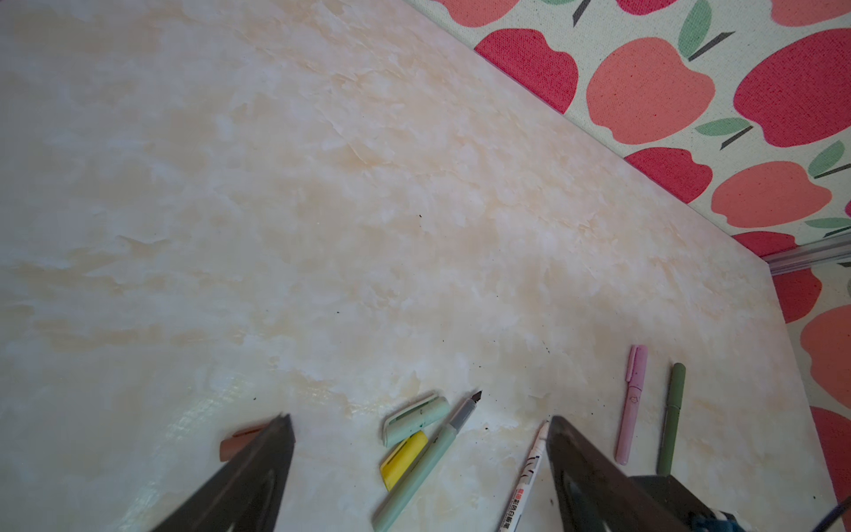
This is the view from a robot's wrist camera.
Query: Tracing a straight line with your finger from the dark green pen at pixel (678,372) toward the white pen at pixel (518,494), do you move left or right?
Result: Left
Query: With pixel columns counted from the left edge, is the centre column minus the dark green pen at pixel (678,372)'s column negative or positive?
Result: Negative
Query: If the gripper's shell got scuffed by the pink pen at pixel (636,364), which side, left or right in the camera's view, would the scuff least likely be on?
Result: Left
Query: Rotating the picture 90 degrees counterclockwise, which would sit farther left, the white pen at pixel (518,494) or the pink pen at pixel (636,364)?
Result: The pink pen
Query: Which way, right or left, should a helper shove the pink pen at pixel (636,364), as seen by the camera, so the gap between it and the gripper shrinks?
Result: Left
Query: Suppose the white pen at pixel (518,494) and the dark green pen at pixel (678,372) traded spots. Would the white pen at pixel (518,494) then be farther from the camera than the dark green pen at pixel (678,372)?
Result: Yes
